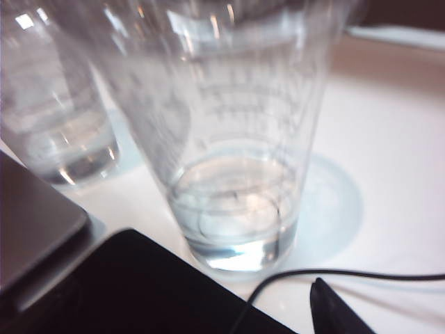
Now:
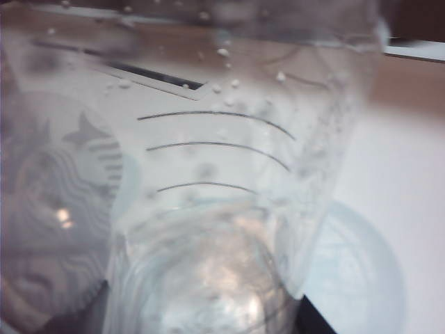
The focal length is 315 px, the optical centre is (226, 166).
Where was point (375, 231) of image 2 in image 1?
[324, 162]
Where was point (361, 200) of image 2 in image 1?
[318, 144]
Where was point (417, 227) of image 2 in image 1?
[351, 159]
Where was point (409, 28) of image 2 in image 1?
[366, 18]
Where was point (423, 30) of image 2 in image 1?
[377, 20]
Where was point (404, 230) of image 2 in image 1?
[343, 161]
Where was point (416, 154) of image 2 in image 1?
[359, 114]
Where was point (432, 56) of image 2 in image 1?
[385, 40]
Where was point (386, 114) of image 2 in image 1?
[343, 86]
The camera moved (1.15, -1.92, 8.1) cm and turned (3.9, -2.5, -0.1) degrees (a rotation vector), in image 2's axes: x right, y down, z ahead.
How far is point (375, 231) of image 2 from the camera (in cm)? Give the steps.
Same point in image 1: (324, 162)
Lens distortion: small
Without the rotation = (324, 162) rotated by (-3.9, 2.5, 0.1) degrees = (339, 184)
Disparity in y = 184 - 231 = -47 px
Pixels from centre = 184 - 166 = 18 px
Depth = (focal length * move down - pixels from centre * move ahead) / disparity = (315 * (-1.92) - 18 * 8.1) / (-47) = (-604.8 - 145.8) / (-47) = -750.6 / (-47) = 16.0 cm
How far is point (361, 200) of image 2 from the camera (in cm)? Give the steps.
Same point in image 1: (318, 144)
Lens distortion: small
Without the rotation = (318, 144) rotated by (-3.9, 2.5, 0.1) degrees = (333, 165)
Disparity in y = 165 - 200 = -35 px
Pixels from centre = 165 - 166 = -1 px
Depth = (focal length * move down - pixels from centre * move ahead) / disparity = (315 * (-1.92) - (-1) * 8.1) / (-35) = (-604.8 - (-8.1)) / (-35) = -596.7 / (-35) = 17.0 cm
